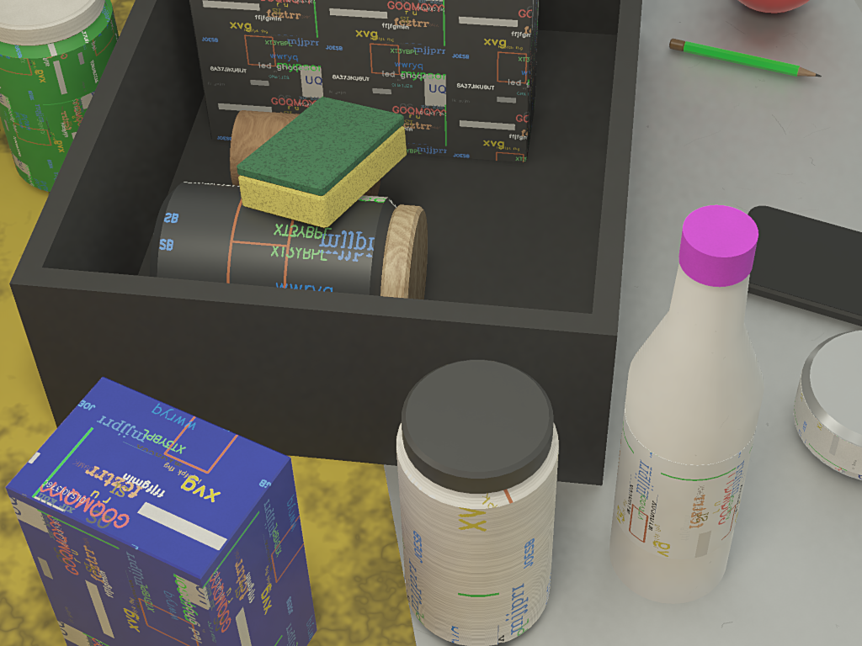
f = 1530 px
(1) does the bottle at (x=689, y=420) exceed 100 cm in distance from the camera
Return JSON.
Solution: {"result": false}
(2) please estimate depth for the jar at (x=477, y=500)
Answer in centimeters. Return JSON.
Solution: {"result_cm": 65.6}
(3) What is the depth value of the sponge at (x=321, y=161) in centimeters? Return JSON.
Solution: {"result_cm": 81.1}
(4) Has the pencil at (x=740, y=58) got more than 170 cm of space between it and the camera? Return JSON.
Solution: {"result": false}
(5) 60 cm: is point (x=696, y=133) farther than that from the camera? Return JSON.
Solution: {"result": true}
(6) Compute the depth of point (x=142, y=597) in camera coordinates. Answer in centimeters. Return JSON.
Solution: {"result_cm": 65.5}
